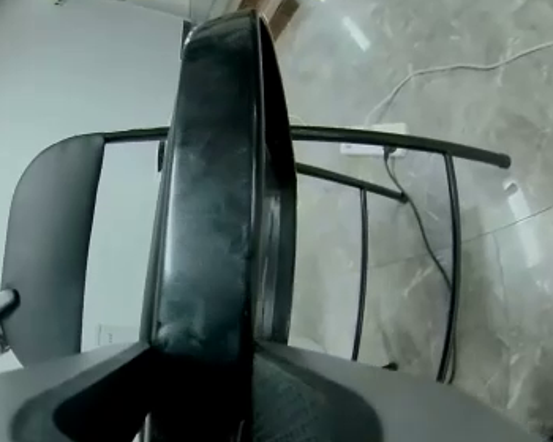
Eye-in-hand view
What's the depth to the backrest at (48,237), in centimeters?

26.8 centimeters.

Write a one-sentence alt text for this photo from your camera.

A black chair with thin metal legs appears sideways in front of a gripper, with a shiny marbled floor and a white cable beyond it.

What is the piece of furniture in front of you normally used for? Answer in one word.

Sitting

please estimate depth for pixel (201,8)
Use centimeters.

200.2 centimeters.

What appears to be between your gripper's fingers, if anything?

The edge of a black chair seat

Is the distance from the camera to pixel (155,160) smaller than the distance from the camera to pixel (57,343)? Reply YES or NO.

NO.

